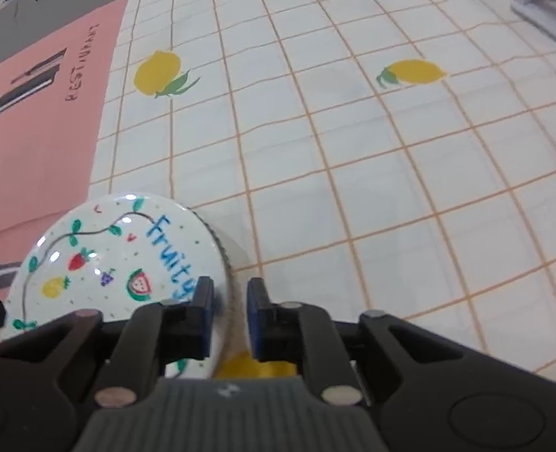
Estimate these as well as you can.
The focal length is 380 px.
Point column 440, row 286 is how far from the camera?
I'd say 7.1in.

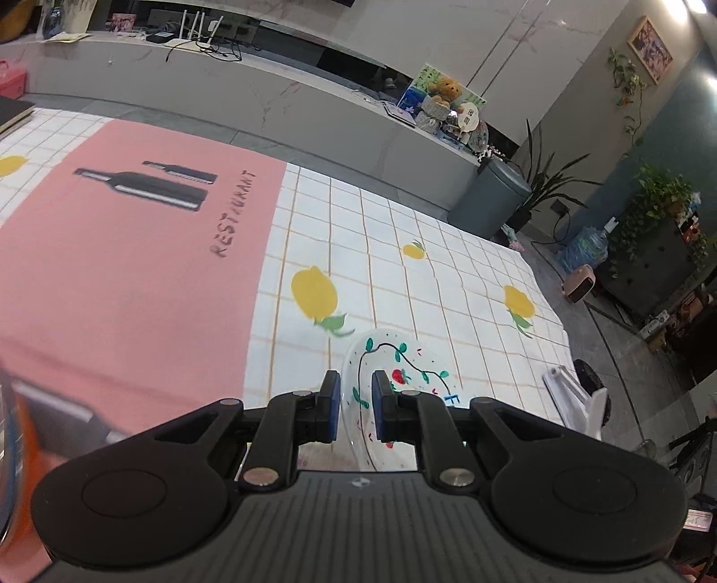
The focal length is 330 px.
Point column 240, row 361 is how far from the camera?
I'd say 9.6in.

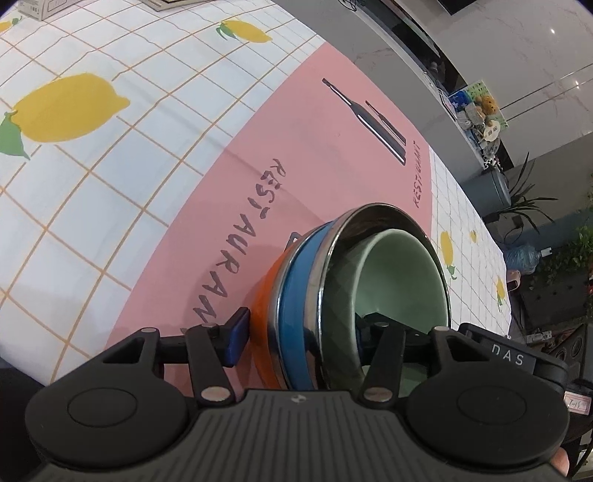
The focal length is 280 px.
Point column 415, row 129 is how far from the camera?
I'd say 19.5in.

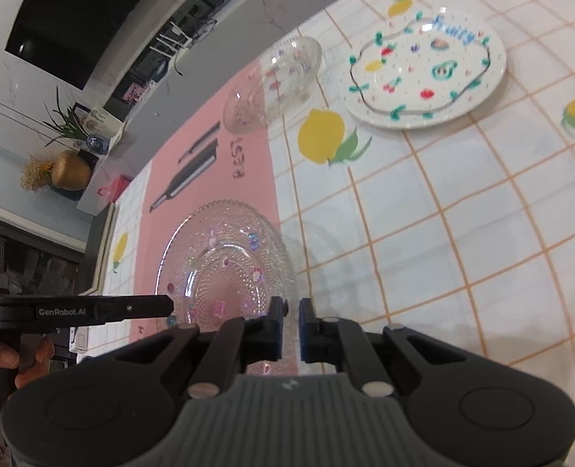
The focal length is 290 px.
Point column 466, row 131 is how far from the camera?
I'd say 6.4in.

